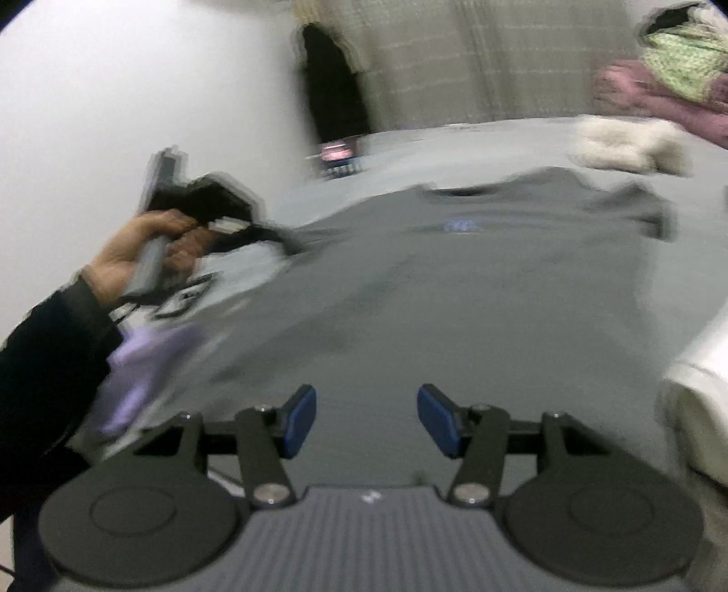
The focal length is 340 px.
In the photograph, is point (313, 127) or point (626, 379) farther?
point (313, 127)

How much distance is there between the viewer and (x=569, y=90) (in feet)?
5.83

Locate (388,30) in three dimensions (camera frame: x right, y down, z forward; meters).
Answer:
(0.136, -2.107, 1.849)

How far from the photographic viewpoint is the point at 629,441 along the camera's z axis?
6.50 inches

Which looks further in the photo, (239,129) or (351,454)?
(239,129)

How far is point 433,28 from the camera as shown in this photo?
1.76m

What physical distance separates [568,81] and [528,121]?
120.9cm

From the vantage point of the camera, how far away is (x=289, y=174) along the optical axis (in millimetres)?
2036

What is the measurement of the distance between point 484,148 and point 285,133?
5.143ft

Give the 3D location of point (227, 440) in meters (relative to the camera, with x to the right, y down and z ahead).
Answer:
(-0.041, 0.036, 0.086)

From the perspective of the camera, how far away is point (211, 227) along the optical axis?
0.38m

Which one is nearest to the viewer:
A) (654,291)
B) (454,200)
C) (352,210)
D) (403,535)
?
(403,535)

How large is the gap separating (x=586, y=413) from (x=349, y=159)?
1.04 metres

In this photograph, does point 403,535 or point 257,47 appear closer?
point 403,535

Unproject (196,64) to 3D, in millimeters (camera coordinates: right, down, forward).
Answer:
(-882, -1273, 1197)

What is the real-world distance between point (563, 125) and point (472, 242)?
1.15 m

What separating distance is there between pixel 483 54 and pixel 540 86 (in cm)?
47.7

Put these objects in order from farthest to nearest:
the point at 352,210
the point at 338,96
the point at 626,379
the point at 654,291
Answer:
the point at 338,96 → the point at 352,210 → the point at 654,291 → the point at 626,379

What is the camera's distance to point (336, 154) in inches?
40.93

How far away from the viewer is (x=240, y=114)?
1.57 meters

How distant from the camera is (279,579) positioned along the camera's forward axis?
0.118 ft

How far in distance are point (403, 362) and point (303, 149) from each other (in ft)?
7.64

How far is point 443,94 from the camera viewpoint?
2095mm
